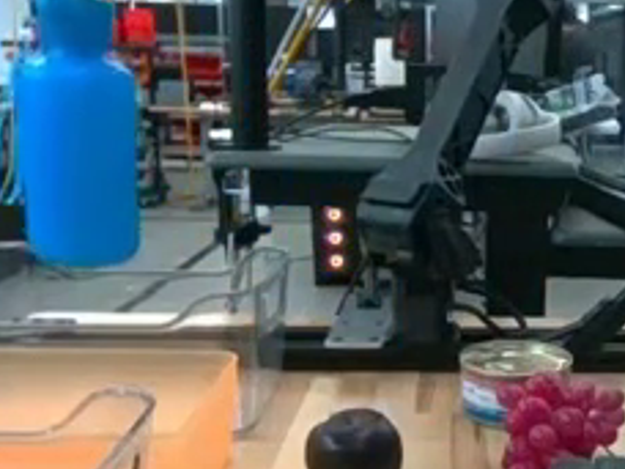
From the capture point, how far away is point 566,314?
1119 millimetres

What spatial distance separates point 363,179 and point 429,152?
38.0 cm

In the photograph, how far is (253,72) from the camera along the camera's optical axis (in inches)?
45.90

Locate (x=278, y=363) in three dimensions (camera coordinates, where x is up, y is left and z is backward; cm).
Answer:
(-10.9, 2.6, -76.5)

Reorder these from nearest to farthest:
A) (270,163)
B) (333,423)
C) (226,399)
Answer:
1. (333,423)
2. (226,399)
3. (270,163)

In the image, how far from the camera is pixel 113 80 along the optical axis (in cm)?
65.3

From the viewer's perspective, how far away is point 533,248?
109.5cm

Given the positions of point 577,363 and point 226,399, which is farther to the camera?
point 577,363

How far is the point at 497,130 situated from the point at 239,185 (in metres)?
0.340

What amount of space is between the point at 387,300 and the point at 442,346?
11.0 cm

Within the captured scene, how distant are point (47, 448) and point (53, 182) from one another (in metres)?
0.249

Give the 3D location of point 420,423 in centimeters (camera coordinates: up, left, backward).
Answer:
(-14.0, -8.0, -64.9)

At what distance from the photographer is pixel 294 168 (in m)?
1.164

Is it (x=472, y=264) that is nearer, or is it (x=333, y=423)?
(x=333, y=423)

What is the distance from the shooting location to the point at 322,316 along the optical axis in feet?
2.878

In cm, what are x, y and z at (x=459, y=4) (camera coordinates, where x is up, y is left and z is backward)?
(20.7, -13.4, -81.8)

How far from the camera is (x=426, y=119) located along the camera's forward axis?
2.565 ft

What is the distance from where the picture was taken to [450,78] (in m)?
0.788

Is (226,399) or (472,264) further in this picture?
(472,264)

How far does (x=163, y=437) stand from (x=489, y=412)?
0.838 feet

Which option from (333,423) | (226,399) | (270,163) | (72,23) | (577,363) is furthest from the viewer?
(270,163)

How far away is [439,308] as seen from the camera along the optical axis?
779 millimetres

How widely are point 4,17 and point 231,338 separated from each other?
5091 millimetres
